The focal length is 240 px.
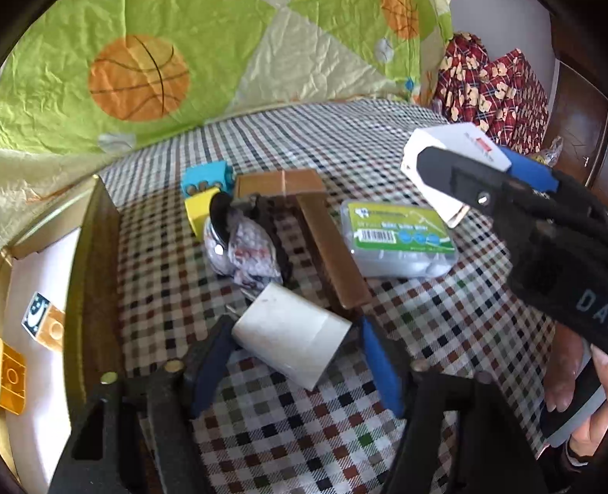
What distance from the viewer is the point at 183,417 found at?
0.142 feet

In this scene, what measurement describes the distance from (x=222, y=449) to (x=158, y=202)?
222 mm

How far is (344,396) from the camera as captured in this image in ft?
0.321

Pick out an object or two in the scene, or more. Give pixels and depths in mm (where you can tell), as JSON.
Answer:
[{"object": "moon-printed block", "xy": [43, 319]}, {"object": "blue block", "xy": [205, 180], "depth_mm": 173}, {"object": "green-labelled clear case", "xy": [400, 238]}, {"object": "crumpled foil packet", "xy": [245, 246], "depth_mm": 123}, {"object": "white charger block", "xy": [292, 339], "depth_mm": 96}, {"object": "gold tin", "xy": [95, 265], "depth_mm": 111}]

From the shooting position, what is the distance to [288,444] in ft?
0.265

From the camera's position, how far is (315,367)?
3.48 inches

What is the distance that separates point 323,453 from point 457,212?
12.6cm

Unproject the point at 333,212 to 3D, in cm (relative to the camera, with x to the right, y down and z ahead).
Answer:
(2.4, -2.7, 18.7)

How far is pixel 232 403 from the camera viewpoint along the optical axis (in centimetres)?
9.3

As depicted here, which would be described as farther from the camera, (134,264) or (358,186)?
(358,186)

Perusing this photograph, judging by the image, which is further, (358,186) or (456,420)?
(358,186)

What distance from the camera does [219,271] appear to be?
5.35 inches

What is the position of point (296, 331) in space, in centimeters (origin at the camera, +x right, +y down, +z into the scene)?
(-0.3, 3.7, 9.8)

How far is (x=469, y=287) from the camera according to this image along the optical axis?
138 millimetres

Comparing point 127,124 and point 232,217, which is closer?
point 232,217

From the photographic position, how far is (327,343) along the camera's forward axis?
0.311 ft

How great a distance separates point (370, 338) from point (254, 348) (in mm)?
50

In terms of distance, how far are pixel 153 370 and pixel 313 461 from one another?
0.097 meters
